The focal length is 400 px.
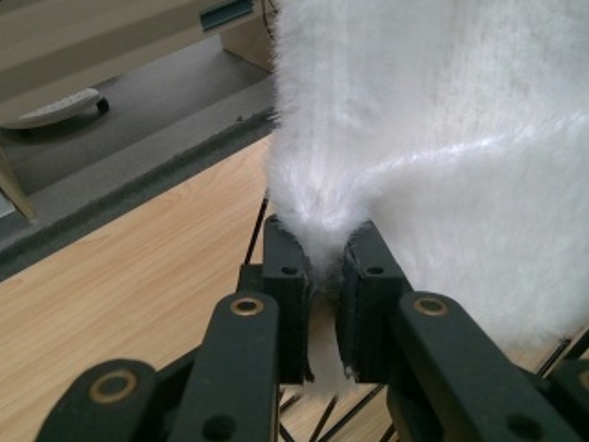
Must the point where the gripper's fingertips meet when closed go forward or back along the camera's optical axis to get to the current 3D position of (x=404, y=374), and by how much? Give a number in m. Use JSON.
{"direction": "back", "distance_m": 0.044}

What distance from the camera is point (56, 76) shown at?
1107mm

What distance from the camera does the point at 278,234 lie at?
97 mm

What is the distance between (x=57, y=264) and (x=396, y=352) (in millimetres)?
381

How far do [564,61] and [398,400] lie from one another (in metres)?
0.10

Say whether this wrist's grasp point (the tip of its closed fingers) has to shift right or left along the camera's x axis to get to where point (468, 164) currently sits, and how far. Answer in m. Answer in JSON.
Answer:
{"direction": "right", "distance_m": 0.043}

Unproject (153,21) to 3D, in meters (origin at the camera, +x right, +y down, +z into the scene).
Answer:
(-0.437, -0.619, 1.211)

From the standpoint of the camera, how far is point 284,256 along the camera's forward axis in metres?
0.09

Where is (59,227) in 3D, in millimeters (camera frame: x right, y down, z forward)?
(-745, 20, 1225)

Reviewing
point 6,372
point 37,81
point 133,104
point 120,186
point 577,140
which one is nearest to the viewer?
point 577,140

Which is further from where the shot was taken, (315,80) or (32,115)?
(32,115)

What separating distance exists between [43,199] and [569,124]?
152.6 cm

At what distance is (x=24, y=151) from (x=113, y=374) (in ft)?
5.95

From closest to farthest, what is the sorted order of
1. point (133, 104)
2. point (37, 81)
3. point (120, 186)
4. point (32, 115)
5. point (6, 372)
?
1. point (6, 372)
2. point (37, 81)
3. point (120, 186)
4. point (32, 115)
5. point (133, 104)

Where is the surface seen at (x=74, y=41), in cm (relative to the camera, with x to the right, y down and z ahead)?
(-62.2, -50.8, 109.2)

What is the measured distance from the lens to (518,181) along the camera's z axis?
11.9cm

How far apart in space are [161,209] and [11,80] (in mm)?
969

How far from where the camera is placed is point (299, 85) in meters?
0.09

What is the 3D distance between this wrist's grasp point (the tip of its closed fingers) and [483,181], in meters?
0.05

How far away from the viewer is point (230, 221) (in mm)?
387

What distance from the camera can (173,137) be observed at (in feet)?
4.94

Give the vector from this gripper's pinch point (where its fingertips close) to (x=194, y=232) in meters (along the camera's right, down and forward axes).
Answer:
(-0.101, 0.004, 0.266)

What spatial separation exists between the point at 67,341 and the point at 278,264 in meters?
0.30

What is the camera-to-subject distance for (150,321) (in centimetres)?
31.8

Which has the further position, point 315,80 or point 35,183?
point 35,183

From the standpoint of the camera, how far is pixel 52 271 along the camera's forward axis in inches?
14.16

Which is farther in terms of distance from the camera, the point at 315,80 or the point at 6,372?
the point at 6,372
